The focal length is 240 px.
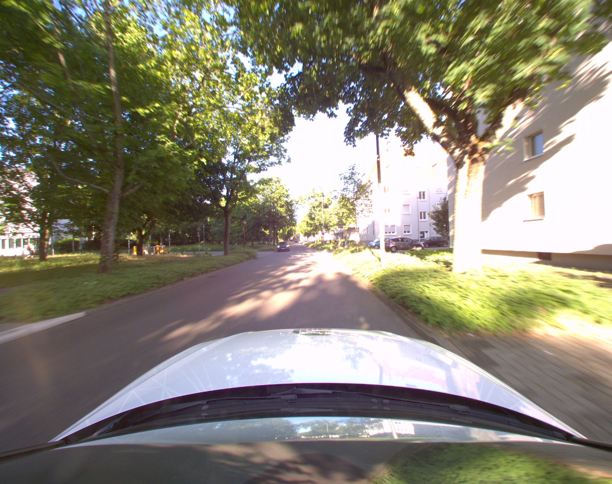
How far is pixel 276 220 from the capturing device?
149 ft

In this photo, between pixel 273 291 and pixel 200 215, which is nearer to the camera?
pixel 273 291

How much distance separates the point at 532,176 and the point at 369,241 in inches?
1138

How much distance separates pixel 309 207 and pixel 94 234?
131 ft

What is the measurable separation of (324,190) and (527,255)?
4116cm

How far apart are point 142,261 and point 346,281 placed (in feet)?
51.8

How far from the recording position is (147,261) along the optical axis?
59.9ft

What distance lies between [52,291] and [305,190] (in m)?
48.3

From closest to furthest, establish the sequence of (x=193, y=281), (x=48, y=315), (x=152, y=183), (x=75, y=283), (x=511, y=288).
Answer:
(x=511, y=288)
(x=48, y=315)
(x=75, y=283)
(x=152, y=183)
(x=193, y=281)

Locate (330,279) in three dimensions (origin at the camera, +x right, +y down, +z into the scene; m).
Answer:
(0.93, 1.43, 9.14)

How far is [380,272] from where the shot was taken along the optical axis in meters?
7.33

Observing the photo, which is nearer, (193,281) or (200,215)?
(193,281)

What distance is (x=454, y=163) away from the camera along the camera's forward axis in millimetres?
5232

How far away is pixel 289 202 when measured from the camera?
45.5 meters

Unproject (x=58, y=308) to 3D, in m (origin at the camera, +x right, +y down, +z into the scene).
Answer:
(-5.58, 1.47, 5.49)

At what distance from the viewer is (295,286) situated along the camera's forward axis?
7856mm

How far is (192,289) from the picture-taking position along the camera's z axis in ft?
27.9

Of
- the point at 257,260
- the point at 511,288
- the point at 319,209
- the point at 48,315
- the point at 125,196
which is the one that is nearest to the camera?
the point at 511,288

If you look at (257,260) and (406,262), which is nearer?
(406,262)

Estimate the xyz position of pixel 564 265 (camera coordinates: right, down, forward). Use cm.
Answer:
(1034, 94, 944)

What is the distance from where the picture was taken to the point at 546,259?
34.1ft

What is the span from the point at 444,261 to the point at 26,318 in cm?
963

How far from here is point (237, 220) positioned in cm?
5051
